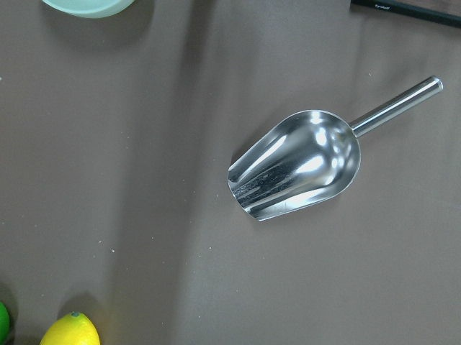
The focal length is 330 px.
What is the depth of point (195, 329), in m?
0.406
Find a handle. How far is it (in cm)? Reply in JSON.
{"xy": [431, 86], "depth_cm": 32.7}
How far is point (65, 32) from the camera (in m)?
0.391
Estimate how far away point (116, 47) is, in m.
0.390
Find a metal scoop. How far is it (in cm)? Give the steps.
Location: (305, 162)
Edges: (328, 112), (351, 182)
Apparent size = sqrt((351 - 328)**2 + (182 - 112)**2) = 74 px
True size ~ 7.9 cm
Depth = focal length * true size / apparent size = 330 * 7.9 / 74 = 35.2 cm
